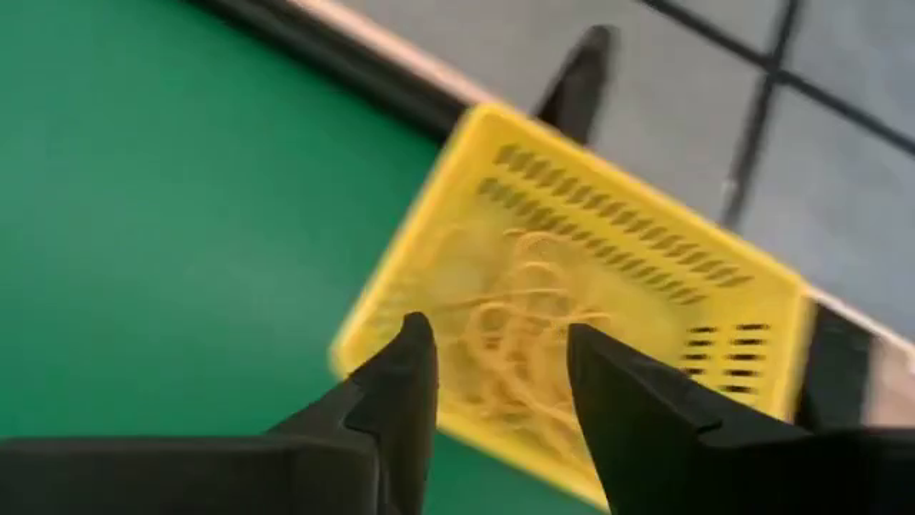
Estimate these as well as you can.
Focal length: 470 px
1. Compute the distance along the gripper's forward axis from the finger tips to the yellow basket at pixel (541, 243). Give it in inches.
4.3 in from the fingertips.
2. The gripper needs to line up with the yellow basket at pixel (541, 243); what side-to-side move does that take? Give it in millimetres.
26 mm to the right to line up with the yellow basket at pixel (541, 243).
